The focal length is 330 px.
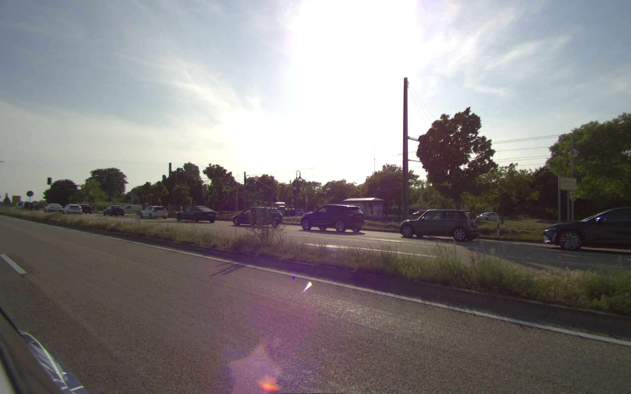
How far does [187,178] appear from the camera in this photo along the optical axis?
54046mm

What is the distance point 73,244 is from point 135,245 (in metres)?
2.36

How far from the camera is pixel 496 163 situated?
17898 mm

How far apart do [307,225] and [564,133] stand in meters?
27.4

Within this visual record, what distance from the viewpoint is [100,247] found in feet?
35.9

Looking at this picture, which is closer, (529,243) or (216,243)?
(216,243)

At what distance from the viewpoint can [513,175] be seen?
1490 inches

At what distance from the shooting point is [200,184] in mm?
53950

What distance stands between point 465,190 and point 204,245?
14627 millimetres

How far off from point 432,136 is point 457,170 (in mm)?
2718

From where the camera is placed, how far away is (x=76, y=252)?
971 cm

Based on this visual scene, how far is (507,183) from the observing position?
3815cm

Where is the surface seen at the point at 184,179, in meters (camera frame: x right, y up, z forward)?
(-20.28, 2.62, 52.77)

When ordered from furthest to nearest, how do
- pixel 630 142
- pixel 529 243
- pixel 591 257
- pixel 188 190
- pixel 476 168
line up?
pixel 188 190
pixel 630 142
pixel 476 168
pixel 529 243
pixel 591 257

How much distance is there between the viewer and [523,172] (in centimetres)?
3948

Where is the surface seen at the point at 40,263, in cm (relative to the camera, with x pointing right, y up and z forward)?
(-664, -162, 807)

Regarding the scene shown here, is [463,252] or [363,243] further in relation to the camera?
[363,243]

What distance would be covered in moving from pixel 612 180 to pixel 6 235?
4567cm

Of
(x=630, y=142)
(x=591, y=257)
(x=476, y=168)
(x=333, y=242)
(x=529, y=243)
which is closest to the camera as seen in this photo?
(x=591, y=257)

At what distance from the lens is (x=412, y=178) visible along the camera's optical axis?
1893 inches

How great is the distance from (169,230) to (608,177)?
34466 millimetres

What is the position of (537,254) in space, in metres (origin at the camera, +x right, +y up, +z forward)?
(6.78, -1.71, 9.79)
